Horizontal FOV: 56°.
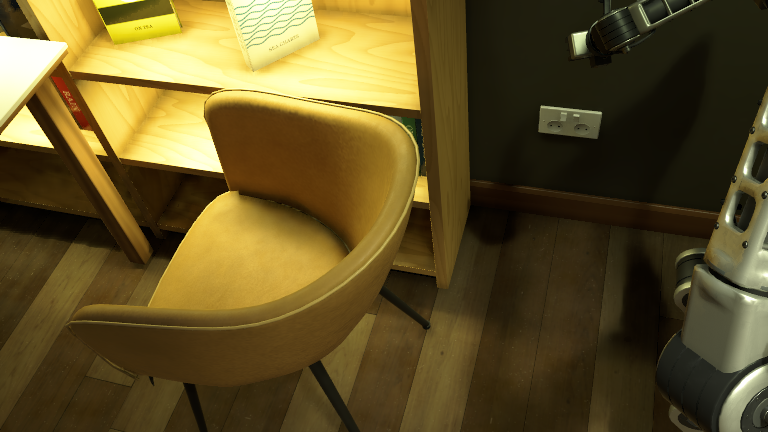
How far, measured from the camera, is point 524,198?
2007 millimetres

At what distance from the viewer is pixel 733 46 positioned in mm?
1480

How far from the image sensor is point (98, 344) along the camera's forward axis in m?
1.227

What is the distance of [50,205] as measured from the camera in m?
2.178

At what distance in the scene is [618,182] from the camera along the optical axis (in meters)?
1.877

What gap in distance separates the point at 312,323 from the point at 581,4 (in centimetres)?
89.5

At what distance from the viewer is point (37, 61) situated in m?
1.500

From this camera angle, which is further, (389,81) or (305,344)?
(389,81)

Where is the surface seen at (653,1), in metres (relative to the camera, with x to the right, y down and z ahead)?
(0.468, -0.372, 1.241)

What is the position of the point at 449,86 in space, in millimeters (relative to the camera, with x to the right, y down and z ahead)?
(140, -276, 1527)

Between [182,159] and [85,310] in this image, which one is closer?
[85,310]

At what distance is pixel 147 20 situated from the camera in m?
1.649

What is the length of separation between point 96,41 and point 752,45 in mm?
1461

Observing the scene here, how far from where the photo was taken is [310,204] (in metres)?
1.536

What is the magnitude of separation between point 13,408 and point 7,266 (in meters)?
0.490

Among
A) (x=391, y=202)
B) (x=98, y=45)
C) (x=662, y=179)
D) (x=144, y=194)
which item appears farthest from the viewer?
(x=144, y=194)

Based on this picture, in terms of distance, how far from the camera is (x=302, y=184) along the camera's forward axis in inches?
59.34

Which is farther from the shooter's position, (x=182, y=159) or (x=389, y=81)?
(x=182, y=159)

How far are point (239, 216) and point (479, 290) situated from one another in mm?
699

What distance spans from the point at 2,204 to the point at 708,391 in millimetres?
2306

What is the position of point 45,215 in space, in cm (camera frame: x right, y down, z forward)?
(-106.9, -0.2, 225.8)

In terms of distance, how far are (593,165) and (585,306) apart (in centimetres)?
36.5

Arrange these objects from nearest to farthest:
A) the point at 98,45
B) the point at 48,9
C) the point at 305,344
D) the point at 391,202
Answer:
the point at 391,202 < the point at 305,344 < the point at 48,9 < the point at 98,45
